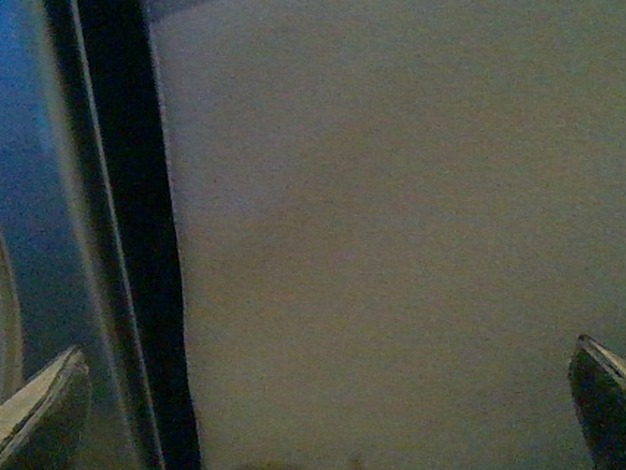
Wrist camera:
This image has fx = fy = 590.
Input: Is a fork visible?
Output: nope
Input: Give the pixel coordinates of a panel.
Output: 428,232
